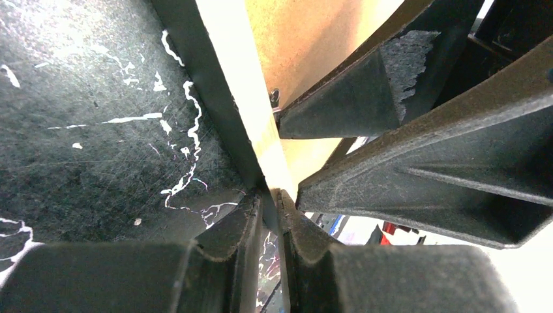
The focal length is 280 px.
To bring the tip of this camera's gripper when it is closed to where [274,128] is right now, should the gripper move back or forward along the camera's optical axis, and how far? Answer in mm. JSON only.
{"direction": "back", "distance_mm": 34}

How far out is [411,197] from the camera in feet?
0.33

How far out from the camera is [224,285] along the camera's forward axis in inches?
1.98

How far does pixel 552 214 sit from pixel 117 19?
5.58 inches

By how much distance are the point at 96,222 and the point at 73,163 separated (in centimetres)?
2.3

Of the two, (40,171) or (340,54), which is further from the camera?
(340,54)

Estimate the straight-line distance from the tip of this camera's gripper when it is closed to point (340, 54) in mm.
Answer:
89

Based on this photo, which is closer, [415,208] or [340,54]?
[415,208]

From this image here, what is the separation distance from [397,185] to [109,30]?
0.10m

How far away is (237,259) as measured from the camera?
6.4cm

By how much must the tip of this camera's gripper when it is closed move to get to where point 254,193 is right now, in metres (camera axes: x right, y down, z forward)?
(-0.005, -0.002, -0.019)

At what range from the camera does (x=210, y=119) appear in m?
0.11

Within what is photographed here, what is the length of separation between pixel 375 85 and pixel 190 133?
0.08 metres

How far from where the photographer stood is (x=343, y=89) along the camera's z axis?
125mm

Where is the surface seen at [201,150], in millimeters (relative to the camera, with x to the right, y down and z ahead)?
(-29, -3, 116)

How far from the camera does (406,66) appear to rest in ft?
0.40

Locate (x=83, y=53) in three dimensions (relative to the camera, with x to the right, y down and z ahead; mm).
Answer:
(-46, -26, 69)

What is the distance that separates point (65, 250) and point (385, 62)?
12.5cm

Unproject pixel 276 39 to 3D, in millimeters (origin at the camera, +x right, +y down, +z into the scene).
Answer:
(2, -48, 112)

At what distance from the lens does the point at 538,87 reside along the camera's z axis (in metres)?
0.07

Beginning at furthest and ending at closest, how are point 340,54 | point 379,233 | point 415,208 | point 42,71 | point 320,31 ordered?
point 379,233
point 340,54
point 320,31
point 415,208
point 42,71

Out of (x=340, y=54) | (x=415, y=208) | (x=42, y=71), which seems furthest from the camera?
(x=340, y=54)

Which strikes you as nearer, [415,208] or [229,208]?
[415,208]

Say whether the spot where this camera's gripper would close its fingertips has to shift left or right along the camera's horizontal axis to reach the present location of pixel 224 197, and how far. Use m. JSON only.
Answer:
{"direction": "left", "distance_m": 0.022}

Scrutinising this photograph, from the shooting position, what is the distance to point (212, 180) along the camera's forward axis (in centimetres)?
13.0

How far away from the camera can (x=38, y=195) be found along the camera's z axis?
74 millimetres

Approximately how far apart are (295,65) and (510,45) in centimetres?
8.5
